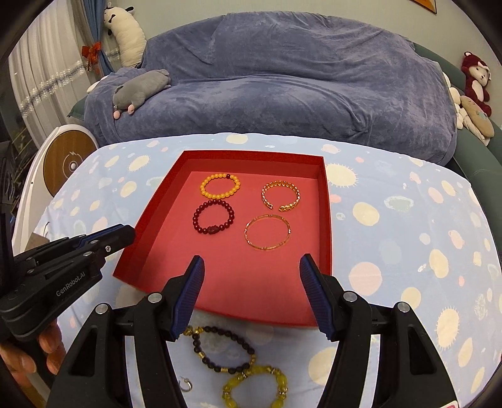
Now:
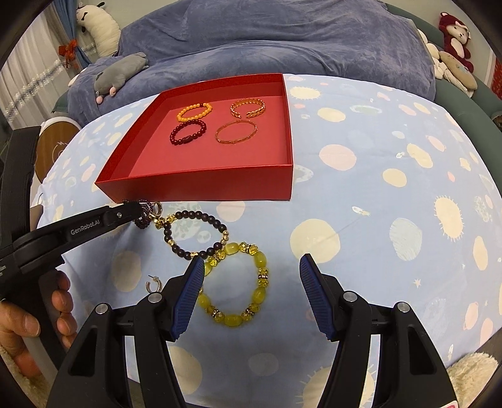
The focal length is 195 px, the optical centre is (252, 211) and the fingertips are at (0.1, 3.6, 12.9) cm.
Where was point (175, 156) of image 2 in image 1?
[200, 250]
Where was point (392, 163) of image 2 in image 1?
[413, 280]
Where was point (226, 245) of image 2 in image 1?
[254, 366]
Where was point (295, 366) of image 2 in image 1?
out of view
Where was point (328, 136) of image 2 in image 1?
[361, 248]
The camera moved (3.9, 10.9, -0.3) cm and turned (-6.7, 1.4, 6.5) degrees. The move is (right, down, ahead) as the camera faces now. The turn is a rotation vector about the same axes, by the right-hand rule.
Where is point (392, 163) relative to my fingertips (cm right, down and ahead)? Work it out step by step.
Same point in image 1: (413, 280)
Lens distortion: too large to triangulate
Estimated depth ~ 20.2 cm
Right of the camera ~ 18.6 cm
Down from the camera ~ -6.3 cm
From the fingertips = (right, down, depth) - fingertips = (18.6, -6.3, 20.2) - (0.1, 3.6, 12.9) = (18.5, -9.9, 7.3) cm
Would closing now pinch that exact spot? no
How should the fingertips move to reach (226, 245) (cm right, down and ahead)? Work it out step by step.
Same point in image 1: (254, 366)
Lens distortion: too large to triangulate
Estimated depth ~ 17.4 cm
Right of the camera = (x - centre x) * depth / focal length = (226 - 252) * 17.4 / 195 = -2.3 cm
Down from the camera = (y - centre y) * depth / focal length = (245 - 211) * 17.4 / 195 = 3.0 cm
From the fingertips = (right, down, depth) - fingertips = (-2.3, 3.0, 17.4) - (0.1, 3.6, 12.9) = (-2.4, -0.6, 4.5) cm
Would closing now pinch that exact spot? no
